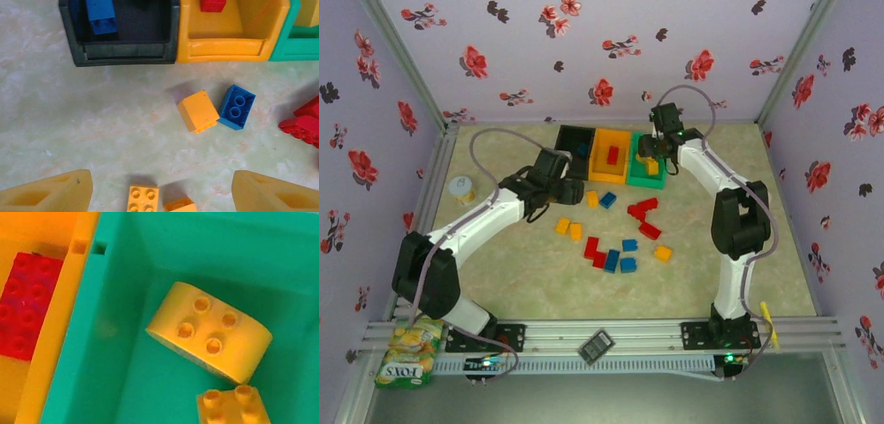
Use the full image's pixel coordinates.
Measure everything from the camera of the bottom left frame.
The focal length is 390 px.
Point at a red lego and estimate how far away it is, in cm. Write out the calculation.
Position in the image: (21, 303)
Edge pixels: (6, 355), (39, 254)
Span in pixels = sqrt((39 - 6)^2 + (355 - 254)^2) = 106 px
Real span ≈ 6.3 cm
Distance = focal length * real span / span in pixels = 390 * 6.3 / 106 = 23.2 cm
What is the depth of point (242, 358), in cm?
19.7
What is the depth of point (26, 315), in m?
0.226
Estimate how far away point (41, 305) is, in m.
0.226
